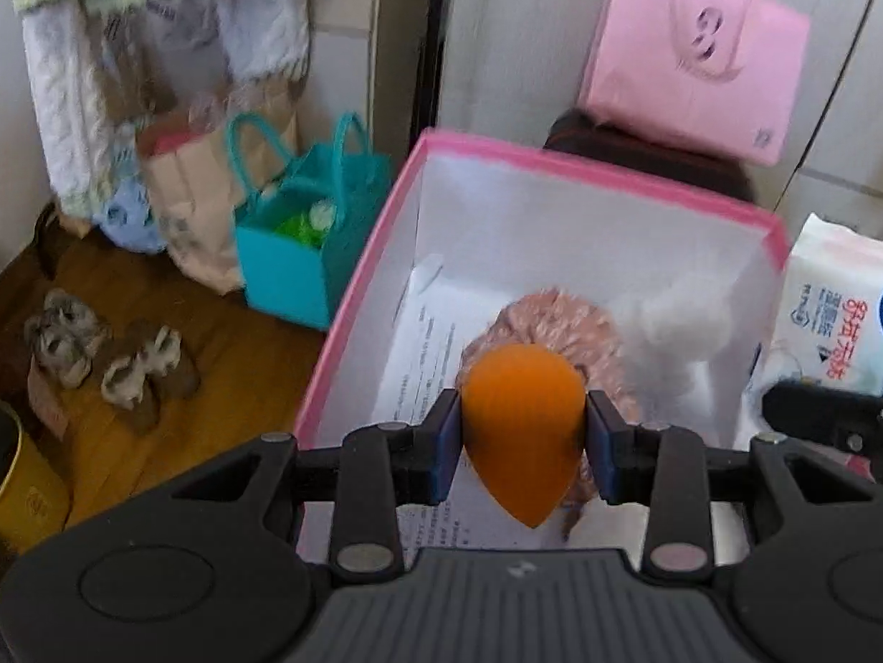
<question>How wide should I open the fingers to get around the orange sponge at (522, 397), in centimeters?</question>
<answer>3.1</answer>
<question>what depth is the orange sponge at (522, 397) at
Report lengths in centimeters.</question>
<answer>13.6</answer>
